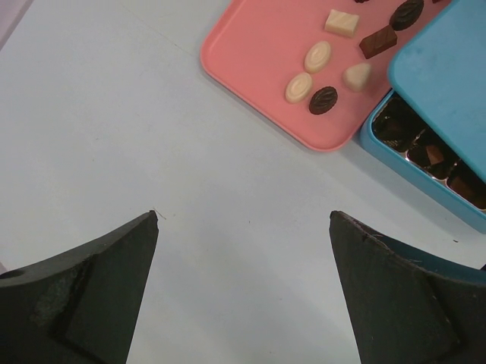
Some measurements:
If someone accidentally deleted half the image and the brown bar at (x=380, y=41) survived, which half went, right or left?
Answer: left
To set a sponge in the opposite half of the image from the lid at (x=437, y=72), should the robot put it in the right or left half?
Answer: left
